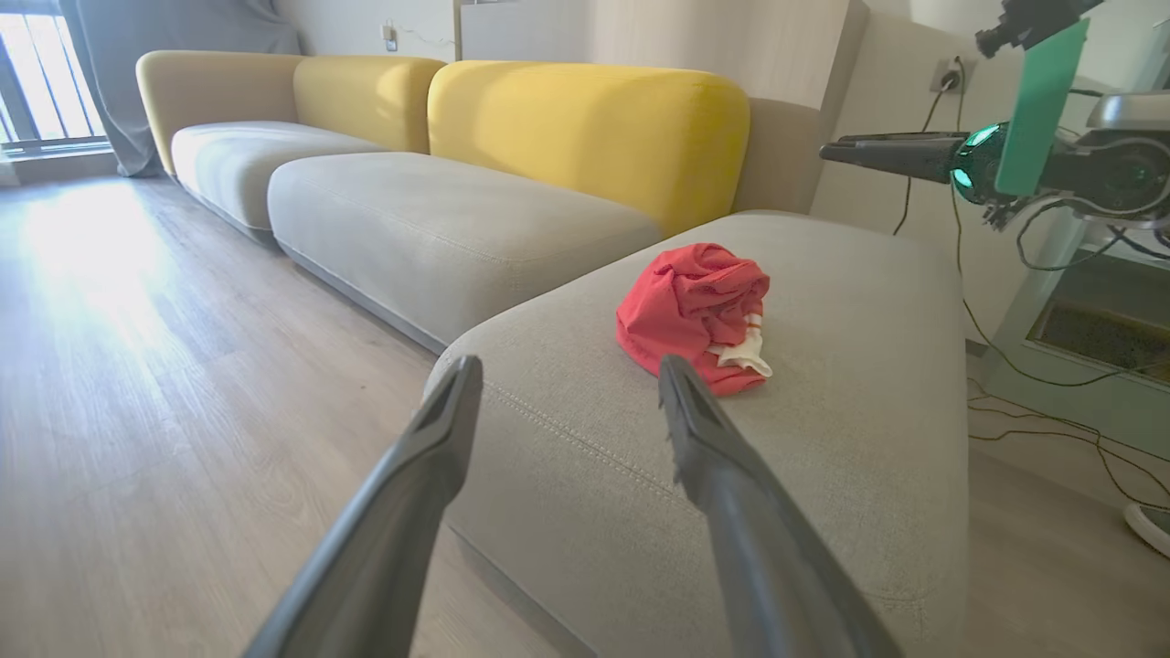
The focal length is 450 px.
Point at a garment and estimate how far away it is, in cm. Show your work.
Location: (695, 307)
Opposite edges: (616, 323), (763, 317)
Size in the image = √((763 − 616)² + (323 − 317)²) = 147 px
Real size ≈ 14.6 cm
Depth = focal length × real size / size in the image = 450 × 14.6 / 147 = 44.7 cm
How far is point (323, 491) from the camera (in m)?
0.737
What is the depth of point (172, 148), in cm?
204.1
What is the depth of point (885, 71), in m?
1.234
